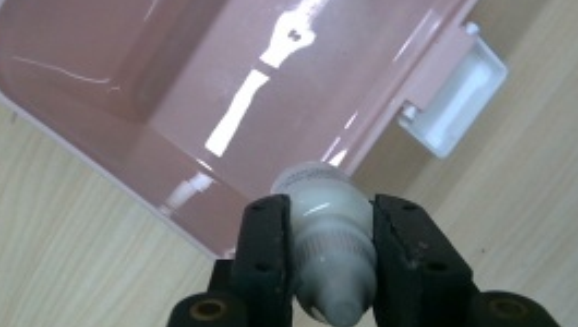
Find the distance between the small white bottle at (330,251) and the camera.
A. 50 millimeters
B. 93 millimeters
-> B. 93 millimeters
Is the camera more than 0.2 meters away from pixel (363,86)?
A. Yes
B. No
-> A. Yes
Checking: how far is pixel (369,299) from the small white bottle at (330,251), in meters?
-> 0.012 meters
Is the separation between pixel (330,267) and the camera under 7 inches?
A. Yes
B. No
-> A. Yes
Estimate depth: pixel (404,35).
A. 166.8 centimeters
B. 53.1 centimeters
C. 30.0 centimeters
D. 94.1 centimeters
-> C. 30.0 centimeters
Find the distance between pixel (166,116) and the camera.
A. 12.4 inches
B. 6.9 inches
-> A. 12.4 inches
